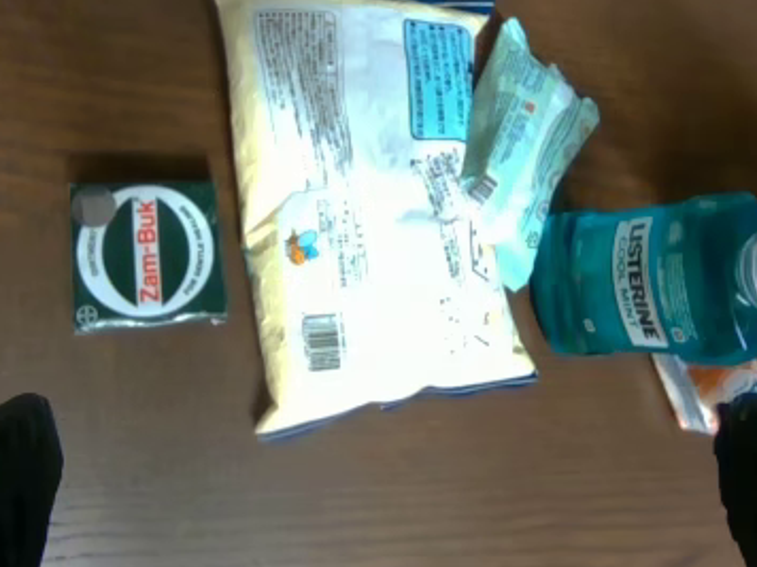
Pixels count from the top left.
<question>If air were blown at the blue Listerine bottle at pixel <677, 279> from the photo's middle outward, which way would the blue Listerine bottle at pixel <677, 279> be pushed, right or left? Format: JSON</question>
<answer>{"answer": "right"}</answer>
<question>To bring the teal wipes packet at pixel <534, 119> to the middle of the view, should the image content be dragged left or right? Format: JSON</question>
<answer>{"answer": "left"}</answer>
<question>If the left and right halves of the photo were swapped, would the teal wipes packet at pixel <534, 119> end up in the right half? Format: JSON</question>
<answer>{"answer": "no"}</answer>
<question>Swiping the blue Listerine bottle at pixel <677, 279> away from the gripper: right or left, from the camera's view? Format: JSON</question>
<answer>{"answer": "right"}</answer>
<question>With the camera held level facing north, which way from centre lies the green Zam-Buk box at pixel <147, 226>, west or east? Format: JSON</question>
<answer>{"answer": "west"}</answer>
